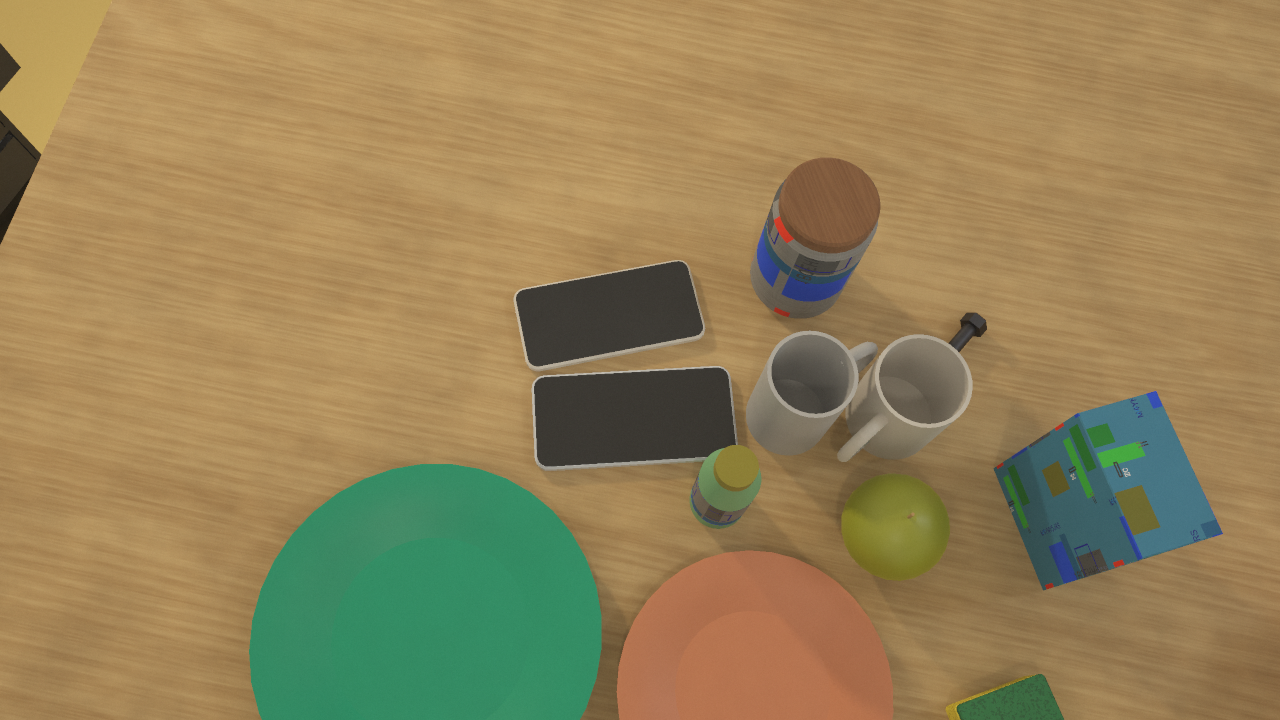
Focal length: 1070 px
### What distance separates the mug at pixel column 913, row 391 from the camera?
873 mm

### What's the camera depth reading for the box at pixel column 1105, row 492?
703 mm

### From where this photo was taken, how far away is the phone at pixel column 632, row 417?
850 mm

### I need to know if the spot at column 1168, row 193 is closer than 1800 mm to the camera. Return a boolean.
true

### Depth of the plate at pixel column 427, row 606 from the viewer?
797 mm

